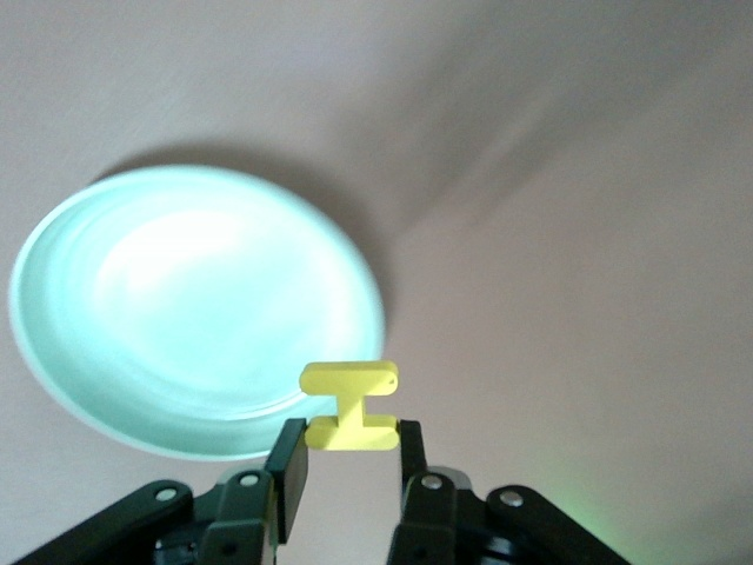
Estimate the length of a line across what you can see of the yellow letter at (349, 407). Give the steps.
True size ~ 3.0 cm
Edges: (348, 362), (350, 450)
Size in the image = sqrt((350 - 348)**2 + (450 - 362)**2) = 88 px
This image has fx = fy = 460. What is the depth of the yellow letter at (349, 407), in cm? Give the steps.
Distance from the camera = focal length * true size / size in the image = 460 * 3.0 / 88 = 15.7 cm
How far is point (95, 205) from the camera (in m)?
0.226
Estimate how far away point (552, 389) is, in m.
0.345
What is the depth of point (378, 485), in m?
0.380
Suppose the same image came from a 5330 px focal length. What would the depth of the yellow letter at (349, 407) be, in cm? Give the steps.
Distance from the camera = focal length * true size / size in the image = 5330 * 3.0 / 88 = 181.7 cm
